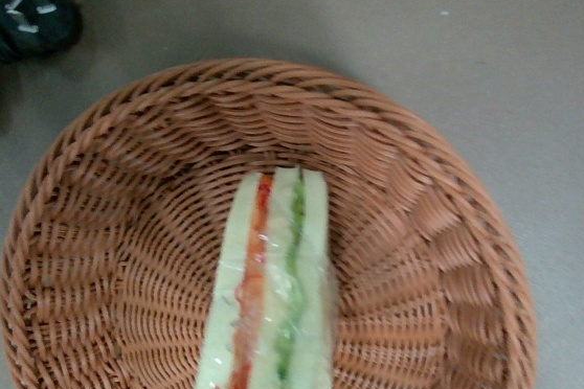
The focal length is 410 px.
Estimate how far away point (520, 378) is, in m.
0.194
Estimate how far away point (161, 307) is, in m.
0.260
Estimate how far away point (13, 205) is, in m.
0.277
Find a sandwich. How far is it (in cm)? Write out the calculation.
Location: (269, 326)
Opposite edges: (208, 319), (333, 344)
Size in the image = √((333 - 208)² + (344 - 319)²) = 127 px
True size ≈ 5.5 cm
Distance from the camera = focal length × true size / size in the image = 410 × 5.5 / 127 = 17.8 cm
